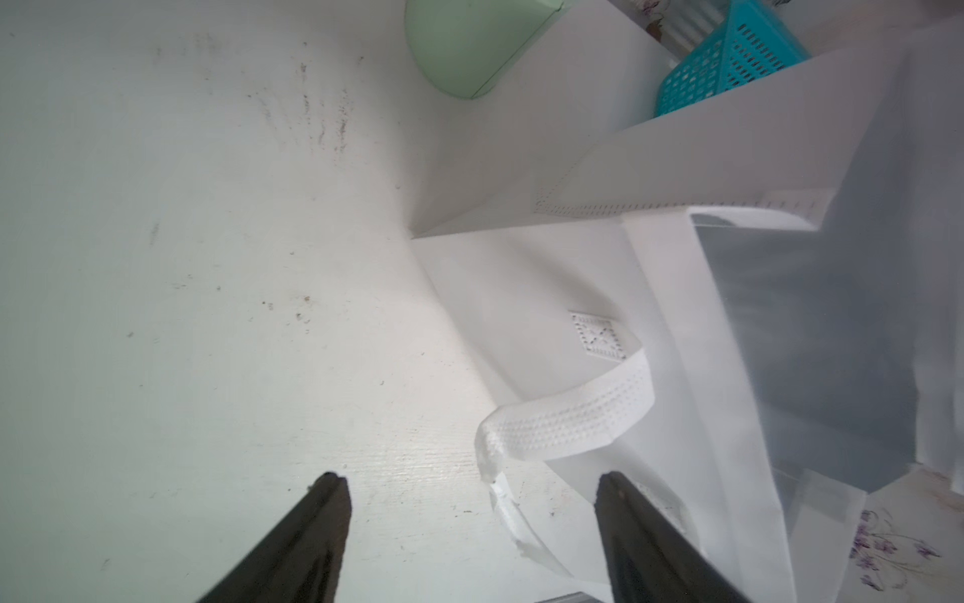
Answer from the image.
- approach-axis distance from fingertips to the strap handle at (574, 411): 0.029m.
- the strap handle at (574, 411) sideways correction: 0.035m right.
